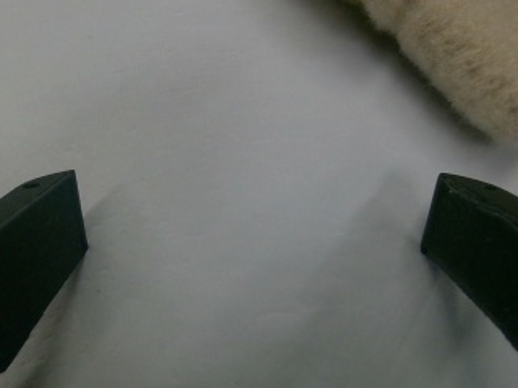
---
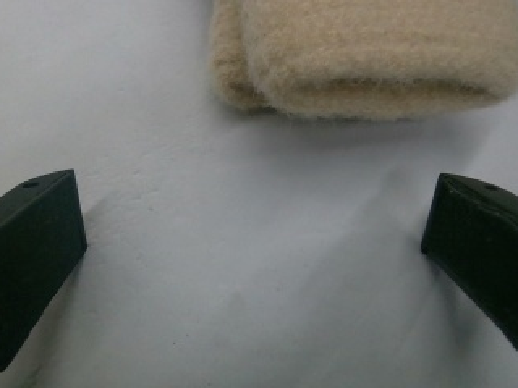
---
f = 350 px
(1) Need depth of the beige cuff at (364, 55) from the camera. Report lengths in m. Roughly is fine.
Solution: 0.08 m
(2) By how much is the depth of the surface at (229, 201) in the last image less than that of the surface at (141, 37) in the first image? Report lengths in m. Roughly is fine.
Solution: 0.02 m
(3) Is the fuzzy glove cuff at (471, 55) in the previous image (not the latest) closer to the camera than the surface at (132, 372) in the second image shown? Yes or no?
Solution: no
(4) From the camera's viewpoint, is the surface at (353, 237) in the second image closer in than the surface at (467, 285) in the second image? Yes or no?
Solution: no
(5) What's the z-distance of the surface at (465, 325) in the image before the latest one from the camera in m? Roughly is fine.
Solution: 0.10 m
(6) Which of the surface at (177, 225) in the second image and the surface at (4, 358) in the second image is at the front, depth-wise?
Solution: the surface at (4, 358) in the second image
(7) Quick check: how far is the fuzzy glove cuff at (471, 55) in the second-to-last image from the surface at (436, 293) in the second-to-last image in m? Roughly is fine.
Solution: 0.07 m
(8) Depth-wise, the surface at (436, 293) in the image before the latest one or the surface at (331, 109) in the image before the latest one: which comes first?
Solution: the surface at (436, 293) in the image before the latest one
